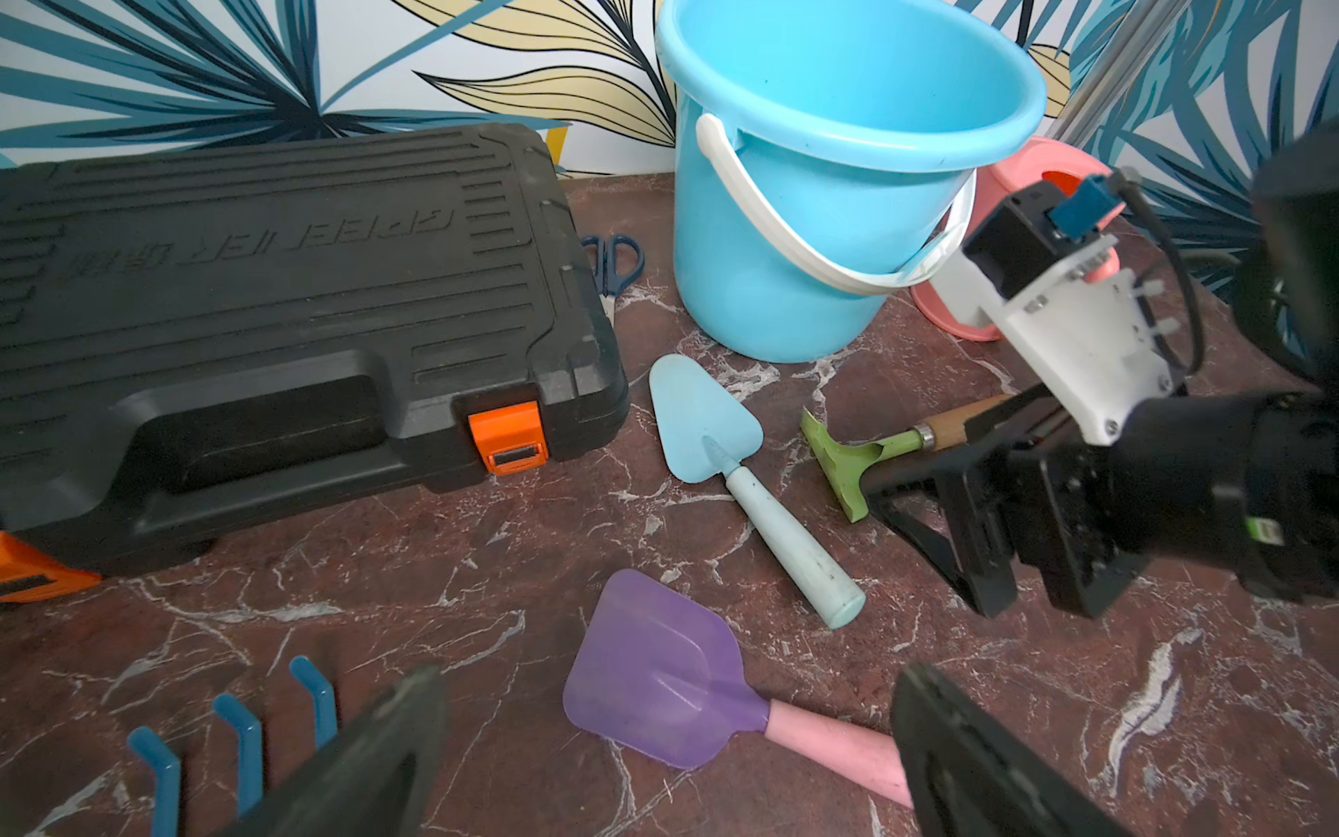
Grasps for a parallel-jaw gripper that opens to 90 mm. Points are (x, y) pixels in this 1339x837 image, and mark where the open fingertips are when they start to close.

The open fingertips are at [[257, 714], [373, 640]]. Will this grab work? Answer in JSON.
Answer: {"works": false, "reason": "blocked"}

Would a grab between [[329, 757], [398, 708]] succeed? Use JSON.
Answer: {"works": false, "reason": "misses"}

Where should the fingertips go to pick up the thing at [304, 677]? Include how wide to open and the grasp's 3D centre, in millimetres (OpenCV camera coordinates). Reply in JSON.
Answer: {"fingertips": [[285, 708], [354, 663]], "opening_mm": 32, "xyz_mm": [-173, 125, 233]}

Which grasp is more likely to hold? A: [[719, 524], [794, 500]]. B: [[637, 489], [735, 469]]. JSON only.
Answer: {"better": "A", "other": "slips"}

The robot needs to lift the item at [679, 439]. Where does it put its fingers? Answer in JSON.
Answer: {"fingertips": [[672, 501], [764, 475]]}

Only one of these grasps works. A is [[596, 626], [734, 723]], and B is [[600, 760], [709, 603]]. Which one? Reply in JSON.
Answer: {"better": "B", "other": "too_narrow"}

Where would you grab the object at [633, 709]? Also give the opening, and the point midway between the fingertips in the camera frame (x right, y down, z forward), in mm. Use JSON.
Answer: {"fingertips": [[668, 783], [704, 600]], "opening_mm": 83, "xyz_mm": [11, 133, 250]}

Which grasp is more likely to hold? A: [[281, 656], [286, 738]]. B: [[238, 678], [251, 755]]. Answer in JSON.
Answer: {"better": "B", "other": "slips"}

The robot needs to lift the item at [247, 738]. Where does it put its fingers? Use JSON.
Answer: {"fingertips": [[222, 685], [276, 739]]}

